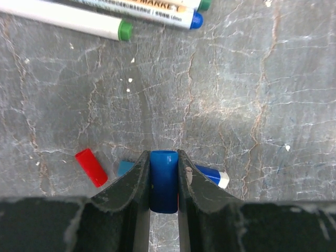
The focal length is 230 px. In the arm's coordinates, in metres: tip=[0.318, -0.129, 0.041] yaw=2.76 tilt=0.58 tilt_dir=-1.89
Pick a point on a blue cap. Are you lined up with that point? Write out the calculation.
Blue cap: at (164, 181)
Where the gripper would land: (164, 155)
Gap right in the image ≈ 0.001 m
Gap up in the image ≈ 0.002 m
Image right, in the arm's axes = (cos(yaw), sin(yaw)) = (cos(2.76), sin(2.76)) = (-0.928, 0.372)
Image up, in the arm's axes = (-sin(yaw), cos(yaw)) = (-0.372, -0.928)
Move = gap right × image right + gap up × image up = 0.001 × (-0.928, 0.372) + 0.002 × (-0.372, -0.928) = (-0.002, -0.001) m
Target = tip + move = (0.318, -0.129) + (-0.002, -0.001) = (0.316, -0.130) m
Length of the move = √((-0.002)² + (-0.001)²) = 0.002 m
Lined up (within 0.02 m)? 0.002 < 0.02, so yes
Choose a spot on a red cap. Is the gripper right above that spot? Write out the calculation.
Red cap: at (91, 166)
Where the gripper would land: (164, 155)
Gap right in the image ≈ -0.058 m
Gap up in the image ≈ -0.019 m
Image right, in the arm's axes = (cos(yaw), sin(yaw)) = (cos(2.76), sin(2.76)) = (-0.928, 0.372)
Image up, in the arm's axes = (-sin(yaw), cos(yaw)) = (-0.372, -0.928)
Move = gap right × image right + gap up × image up = -0.058 × (-0.928, 0.372) + (-0.019) × (-0.372, -0.928) = (0.061, -0.004) m
Target = tip + move = (0.318, -0.129) + (0.061, -0.004) = (0.379, -0.133) m
Length of the move = √(0.061² + (-0.004)²) = 0.061 m
Lined up (within 0.02 m)? 0.061 ≥ 0.02, so no
